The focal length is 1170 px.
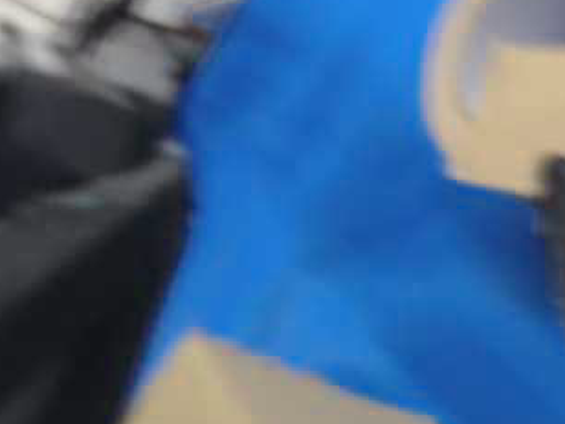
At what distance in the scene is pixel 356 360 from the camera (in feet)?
1.511

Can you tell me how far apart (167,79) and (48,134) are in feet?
0.251

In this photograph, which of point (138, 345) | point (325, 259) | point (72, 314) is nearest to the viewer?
point (72, 314)

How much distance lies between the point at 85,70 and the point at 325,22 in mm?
194

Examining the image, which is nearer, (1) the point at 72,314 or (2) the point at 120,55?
(1) the point at 72,314

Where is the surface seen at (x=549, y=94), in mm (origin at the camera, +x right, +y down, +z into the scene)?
(84, -37, 362)

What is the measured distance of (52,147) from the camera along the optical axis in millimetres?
647

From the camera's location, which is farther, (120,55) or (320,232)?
(120,55)

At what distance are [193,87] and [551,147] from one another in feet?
1.144

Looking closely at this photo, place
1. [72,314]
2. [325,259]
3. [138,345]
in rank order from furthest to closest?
[325,259], [138,345], [72,314]

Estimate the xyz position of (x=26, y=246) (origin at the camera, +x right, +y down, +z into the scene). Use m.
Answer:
(-0.022, 0.003, 0.104)

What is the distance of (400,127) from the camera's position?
1.639ft

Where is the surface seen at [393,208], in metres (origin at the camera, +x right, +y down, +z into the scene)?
(0.046, -0.001, 0.481)

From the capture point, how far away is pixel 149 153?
2.220ft

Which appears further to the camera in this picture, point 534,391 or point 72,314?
point 534,391

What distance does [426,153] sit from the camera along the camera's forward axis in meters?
0.478

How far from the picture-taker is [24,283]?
0.094 m

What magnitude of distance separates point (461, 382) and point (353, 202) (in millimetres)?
120

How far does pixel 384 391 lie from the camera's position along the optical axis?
1.444 feet

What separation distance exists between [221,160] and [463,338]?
8.94 inches

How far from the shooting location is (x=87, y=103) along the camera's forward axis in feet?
2.179

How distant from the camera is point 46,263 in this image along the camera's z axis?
0.100 metres
